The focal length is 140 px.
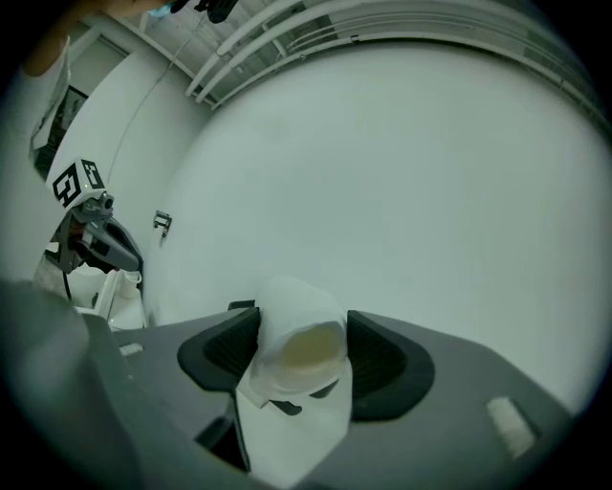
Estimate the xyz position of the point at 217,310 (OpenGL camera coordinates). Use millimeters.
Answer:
(-208, -163, -291)

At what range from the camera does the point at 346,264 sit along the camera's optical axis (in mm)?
193

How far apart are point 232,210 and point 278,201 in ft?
0.515

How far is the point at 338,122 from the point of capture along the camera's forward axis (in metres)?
0.284

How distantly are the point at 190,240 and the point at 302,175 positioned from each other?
1.556ft

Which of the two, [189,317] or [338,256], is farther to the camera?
[189,317]

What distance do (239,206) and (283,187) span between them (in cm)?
13.9

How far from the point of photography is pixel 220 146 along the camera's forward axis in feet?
1.897

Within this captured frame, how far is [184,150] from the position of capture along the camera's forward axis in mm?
1216

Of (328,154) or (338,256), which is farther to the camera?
(328,154)

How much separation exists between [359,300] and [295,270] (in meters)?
0.104

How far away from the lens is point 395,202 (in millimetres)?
187

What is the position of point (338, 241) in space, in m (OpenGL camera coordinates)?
(0.048, 0.000, -0.206)

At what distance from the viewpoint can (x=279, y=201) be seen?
28.3 cm

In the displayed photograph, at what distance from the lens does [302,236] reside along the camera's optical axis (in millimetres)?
236

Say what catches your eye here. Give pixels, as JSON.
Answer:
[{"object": "roll", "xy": [298, 335]}]

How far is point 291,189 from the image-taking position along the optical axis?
0.277 m

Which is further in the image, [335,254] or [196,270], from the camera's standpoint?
[196,270]
